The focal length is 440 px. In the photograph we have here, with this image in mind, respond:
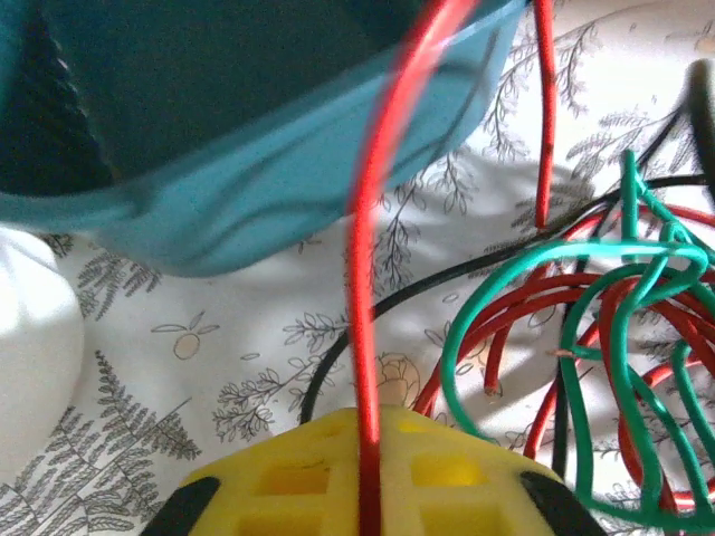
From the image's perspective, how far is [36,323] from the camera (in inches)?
4.51

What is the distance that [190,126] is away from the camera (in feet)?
0.55

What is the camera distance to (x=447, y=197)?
0.474ft

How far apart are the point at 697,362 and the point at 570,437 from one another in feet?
0.13

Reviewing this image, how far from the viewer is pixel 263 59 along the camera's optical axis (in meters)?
0.17

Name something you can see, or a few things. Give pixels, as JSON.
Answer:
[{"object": "red cable", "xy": [363, 280]}, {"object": "green cable", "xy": [484, 293]}]

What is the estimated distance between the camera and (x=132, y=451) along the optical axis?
126 mm

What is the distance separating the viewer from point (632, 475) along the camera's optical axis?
0.351ft

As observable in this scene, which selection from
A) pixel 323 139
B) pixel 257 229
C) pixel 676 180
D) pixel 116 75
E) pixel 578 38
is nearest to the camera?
pixel 323 139

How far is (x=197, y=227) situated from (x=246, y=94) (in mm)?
92

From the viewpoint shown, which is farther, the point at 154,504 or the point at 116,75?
the point at 116,75

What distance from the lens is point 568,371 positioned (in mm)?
116

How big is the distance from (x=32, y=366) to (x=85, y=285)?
43mm

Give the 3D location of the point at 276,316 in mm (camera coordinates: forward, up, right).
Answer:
(136, -15, -27)

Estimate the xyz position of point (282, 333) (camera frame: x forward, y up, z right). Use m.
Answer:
(0.134, -0.020, -0.024)

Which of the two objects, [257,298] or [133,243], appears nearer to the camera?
[133,243]

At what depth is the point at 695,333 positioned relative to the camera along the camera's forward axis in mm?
113

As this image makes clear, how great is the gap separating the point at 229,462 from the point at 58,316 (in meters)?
0.09
